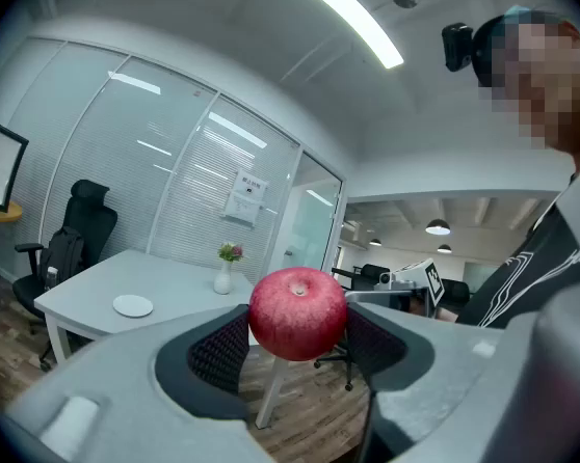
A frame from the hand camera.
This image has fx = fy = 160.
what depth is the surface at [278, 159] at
170.3 cm
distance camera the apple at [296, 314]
8.0 cm
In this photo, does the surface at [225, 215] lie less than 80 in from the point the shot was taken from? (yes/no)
yes
